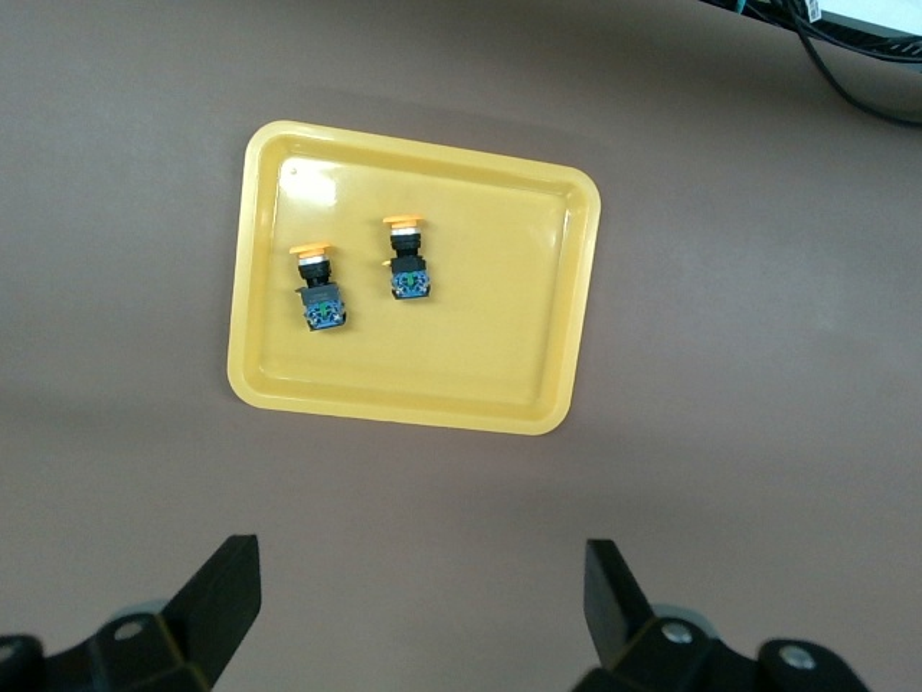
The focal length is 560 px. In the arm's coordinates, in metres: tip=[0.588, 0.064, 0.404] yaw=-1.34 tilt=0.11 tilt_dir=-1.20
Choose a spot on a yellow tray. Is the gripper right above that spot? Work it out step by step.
Yellow tray: pixel (479, 353)
Spot straight below the gripper: (407, 367)
Error right in the image ≈ 0.074 m
Error up in the image ≈ 0.012 m
Image right, in the arm's axes = (cos(yaw), sin(yaw)) = (cos(-1.34), sin(-1.34)) = (0.229, -0.973)
Image up, in the arm's axes = (-sin(yaw), cos(yaw)) = (0.973, 0.229)
Move = error right × image right + error up × image up = 0.074 × (0.229, -0.973) + 0.012 × (0.973, 0.229) = (0.029, -0.069) m
New position = tip + move = (0.588, 0.064) + (0.029, -0.069) = (0.617, -0.005) m
Distance to move = √(0.029² + (-0.069)²) = 0.075 m
Lined up (within 0.02 m)? 0.075 ≥ 0.02, so no
